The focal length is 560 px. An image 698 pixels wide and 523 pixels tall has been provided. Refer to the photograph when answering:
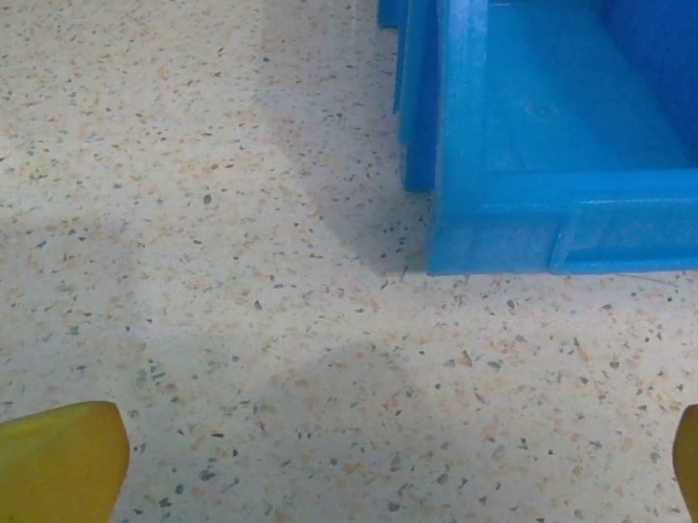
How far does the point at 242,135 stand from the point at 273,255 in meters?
0.07

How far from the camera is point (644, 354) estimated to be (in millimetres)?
185

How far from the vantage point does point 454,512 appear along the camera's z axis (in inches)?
6.11

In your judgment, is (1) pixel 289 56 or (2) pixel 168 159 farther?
(1) pixel 289 56

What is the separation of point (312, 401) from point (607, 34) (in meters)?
0.28

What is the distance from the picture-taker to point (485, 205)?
0.15 m

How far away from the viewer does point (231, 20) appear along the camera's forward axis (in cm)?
31.8

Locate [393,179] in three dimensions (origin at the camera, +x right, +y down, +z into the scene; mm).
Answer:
(19, -35, 237)

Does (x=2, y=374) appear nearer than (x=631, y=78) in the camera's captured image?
Yes

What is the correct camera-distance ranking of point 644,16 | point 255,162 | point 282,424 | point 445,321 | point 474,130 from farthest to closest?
point 644,16 → point 255,162 → point 445,321 → point 282,424 → point 474,130

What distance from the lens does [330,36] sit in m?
0.31

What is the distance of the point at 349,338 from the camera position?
0.19 m

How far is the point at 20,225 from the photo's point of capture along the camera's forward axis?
22.0 centimetres

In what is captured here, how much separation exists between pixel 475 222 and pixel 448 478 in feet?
0.24

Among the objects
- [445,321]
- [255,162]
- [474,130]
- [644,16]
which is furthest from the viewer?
[644,16]

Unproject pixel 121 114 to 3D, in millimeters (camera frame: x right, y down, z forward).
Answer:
(-106, -69, 263)

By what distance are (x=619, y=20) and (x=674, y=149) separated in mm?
106

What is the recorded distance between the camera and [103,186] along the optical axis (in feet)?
0.76

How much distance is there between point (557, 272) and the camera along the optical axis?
178 mm

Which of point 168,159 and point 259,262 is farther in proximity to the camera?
point 168,159

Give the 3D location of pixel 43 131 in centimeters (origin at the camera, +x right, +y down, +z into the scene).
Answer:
(-13.7, -5.9, 25.4)

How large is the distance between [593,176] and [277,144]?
142 millimetres
